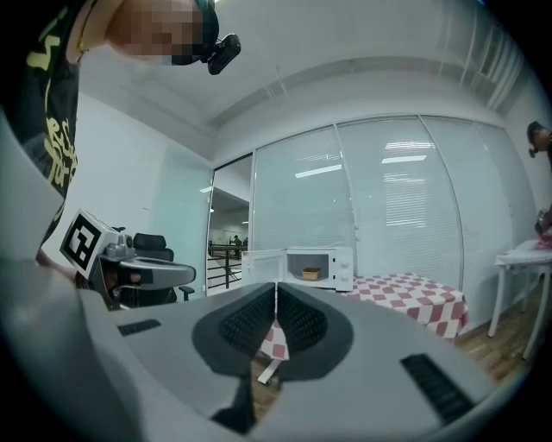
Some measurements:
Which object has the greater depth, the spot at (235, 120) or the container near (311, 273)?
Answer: The farther one is the spot at (235, 120).
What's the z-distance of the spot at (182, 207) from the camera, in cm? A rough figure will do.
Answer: 160 centimeters, roughly.
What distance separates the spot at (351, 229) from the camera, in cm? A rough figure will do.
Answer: Maybe 103 centimeters.
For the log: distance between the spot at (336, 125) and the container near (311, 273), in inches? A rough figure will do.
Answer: About 61 inches, straight-line.
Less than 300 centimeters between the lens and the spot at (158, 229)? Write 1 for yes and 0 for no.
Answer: 1
